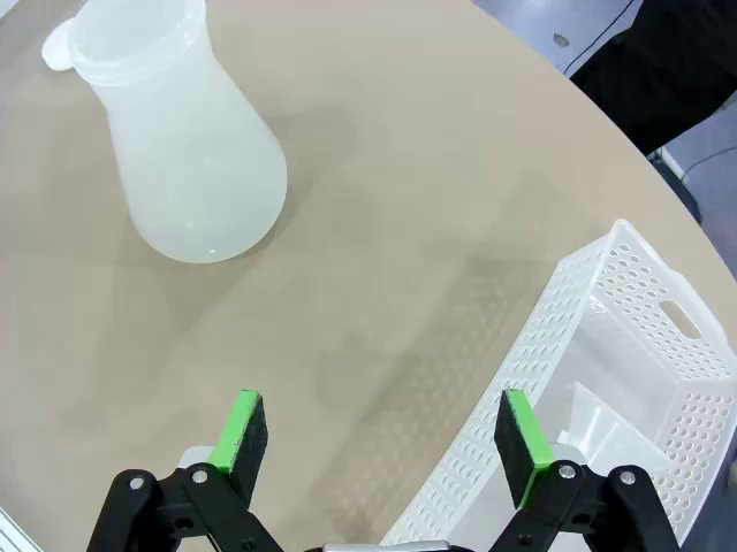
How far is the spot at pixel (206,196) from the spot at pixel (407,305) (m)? Approx. 0.146 meters.
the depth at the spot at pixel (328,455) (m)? Approx. 0.251 meters.
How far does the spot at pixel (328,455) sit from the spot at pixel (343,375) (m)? Approx. 0.054 meters.
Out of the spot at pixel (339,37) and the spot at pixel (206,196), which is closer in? The spot at pixel (206,196).
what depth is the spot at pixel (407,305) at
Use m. Approx. 0.273 meters.
